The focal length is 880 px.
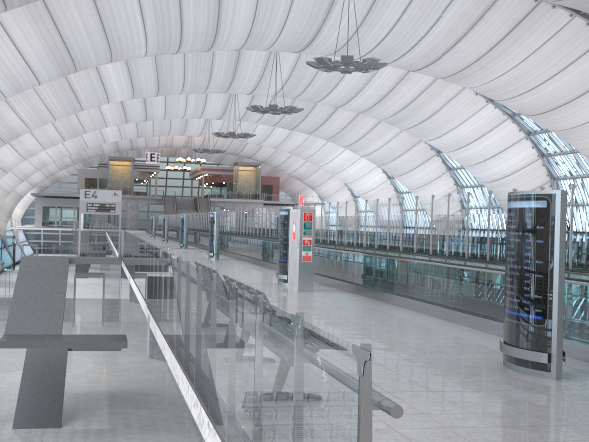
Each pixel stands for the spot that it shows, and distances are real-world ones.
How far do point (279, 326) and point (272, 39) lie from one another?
47.5 meters

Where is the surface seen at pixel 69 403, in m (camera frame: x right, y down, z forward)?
(-7.83, 6.34, 30.63)

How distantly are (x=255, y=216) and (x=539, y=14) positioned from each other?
63.8 ft

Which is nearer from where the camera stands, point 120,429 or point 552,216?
point 552,216

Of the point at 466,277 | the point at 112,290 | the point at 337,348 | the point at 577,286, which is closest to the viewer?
the point at 337,348

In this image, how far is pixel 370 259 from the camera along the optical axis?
18.4 m

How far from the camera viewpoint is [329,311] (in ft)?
49.3

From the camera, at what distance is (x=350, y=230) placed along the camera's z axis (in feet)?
83.4

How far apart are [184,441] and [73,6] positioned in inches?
1000

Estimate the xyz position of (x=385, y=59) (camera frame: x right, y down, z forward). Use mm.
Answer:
(5487, -9772, 53591)

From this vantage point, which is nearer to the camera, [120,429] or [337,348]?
[337,348]

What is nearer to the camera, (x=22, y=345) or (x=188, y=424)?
(x=22, y=345)

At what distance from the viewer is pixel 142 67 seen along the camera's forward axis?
63.1 meters

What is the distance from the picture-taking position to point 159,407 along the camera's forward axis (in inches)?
1199

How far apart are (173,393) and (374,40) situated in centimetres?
2578

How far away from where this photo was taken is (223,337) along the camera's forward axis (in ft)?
19.7

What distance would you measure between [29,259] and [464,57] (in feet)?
97.3

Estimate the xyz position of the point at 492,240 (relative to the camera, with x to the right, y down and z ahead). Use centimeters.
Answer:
(363, 37, 1625)

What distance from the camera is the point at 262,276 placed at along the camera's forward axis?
958 inches

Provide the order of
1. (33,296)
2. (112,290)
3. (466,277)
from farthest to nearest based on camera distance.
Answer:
(112,290) → (33,296) → (466,277)

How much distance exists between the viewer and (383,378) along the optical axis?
8.54m

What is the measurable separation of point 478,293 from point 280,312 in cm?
946

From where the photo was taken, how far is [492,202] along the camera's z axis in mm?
16312
